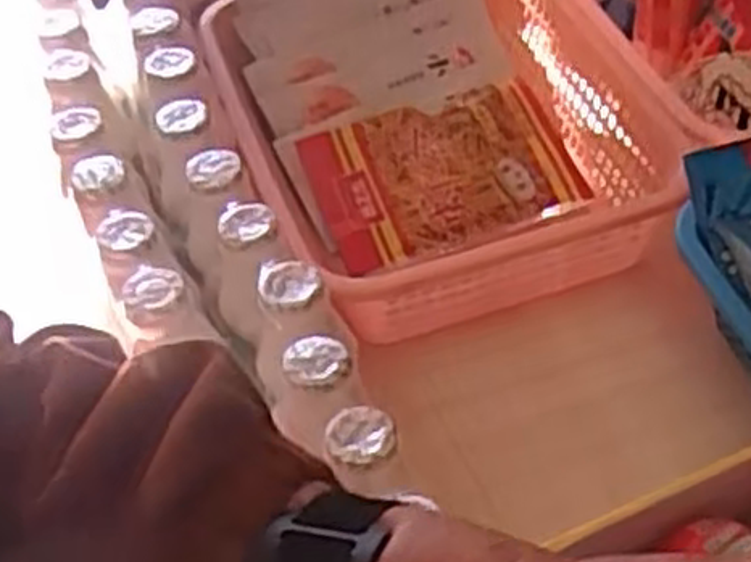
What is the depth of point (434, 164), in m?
0.744
